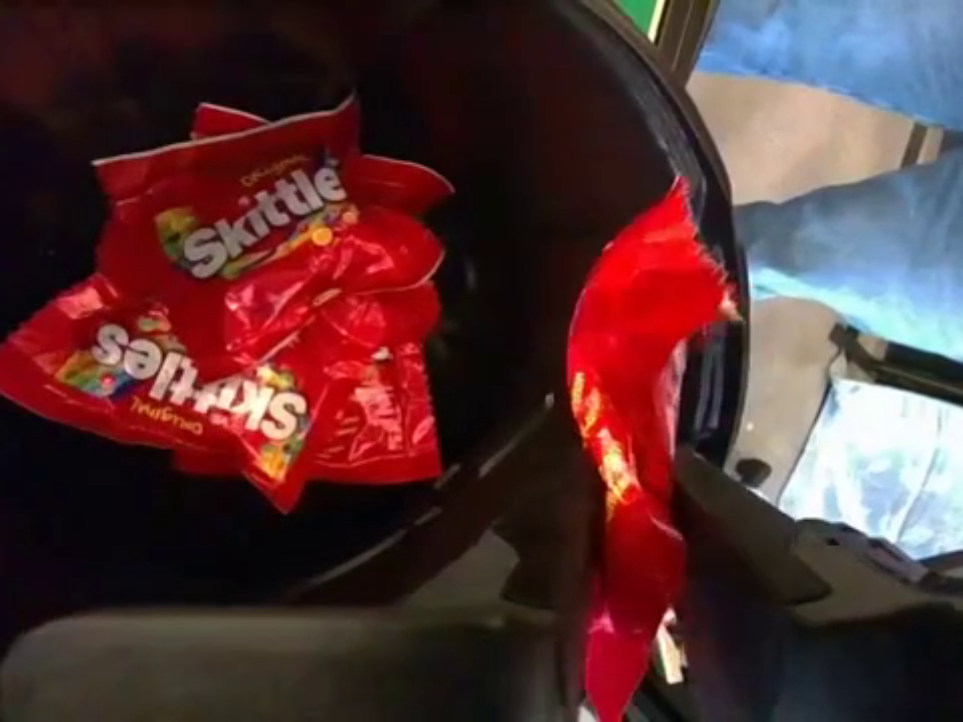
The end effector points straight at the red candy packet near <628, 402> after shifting 0.2cm to the left and 2.0cm up.
